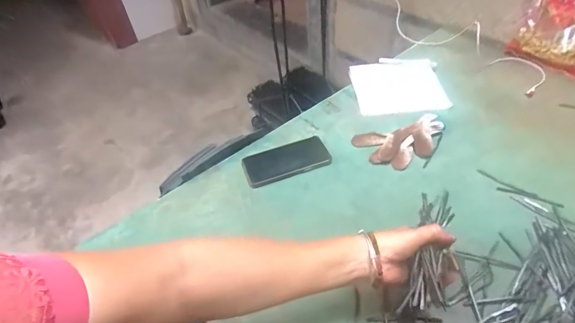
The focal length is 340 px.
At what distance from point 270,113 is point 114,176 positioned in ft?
2.668

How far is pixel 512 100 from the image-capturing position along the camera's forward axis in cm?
74.6

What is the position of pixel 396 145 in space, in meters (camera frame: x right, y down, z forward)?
(0.212, -0.032, 0.662)

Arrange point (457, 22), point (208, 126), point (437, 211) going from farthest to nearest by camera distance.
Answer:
point (208, 126) → point (457, 22) → point (437, 211)

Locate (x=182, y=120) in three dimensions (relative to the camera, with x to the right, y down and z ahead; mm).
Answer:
(-542, -214, 1760)

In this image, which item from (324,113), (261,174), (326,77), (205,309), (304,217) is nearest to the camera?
(205,309)

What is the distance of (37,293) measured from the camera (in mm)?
194

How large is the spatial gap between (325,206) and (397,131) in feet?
0.747

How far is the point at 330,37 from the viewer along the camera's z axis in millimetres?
1370

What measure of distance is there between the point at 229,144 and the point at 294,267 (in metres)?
0.377

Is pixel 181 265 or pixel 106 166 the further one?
pixel 106 166

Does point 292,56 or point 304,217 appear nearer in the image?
point 304,217

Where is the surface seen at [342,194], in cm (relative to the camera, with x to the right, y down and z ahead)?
(9.5, 5.7, 59.3)

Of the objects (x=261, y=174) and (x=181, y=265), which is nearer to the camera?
(x=181, y=265)

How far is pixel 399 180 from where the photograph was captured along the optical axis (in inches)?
24.12

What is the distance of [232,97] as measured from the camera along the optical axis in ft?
5.898

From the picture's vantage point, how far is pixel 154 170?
1581mm

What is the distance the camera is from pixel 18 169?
169.5 centimetres

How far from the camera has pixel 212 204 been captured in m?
0.602

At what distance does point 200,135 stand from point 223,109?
18.3 centimetres

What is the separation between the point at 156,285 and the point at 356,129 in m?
0.548

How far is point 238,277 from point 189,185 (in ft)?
1.114

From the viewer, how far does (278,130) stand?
2.358 feet
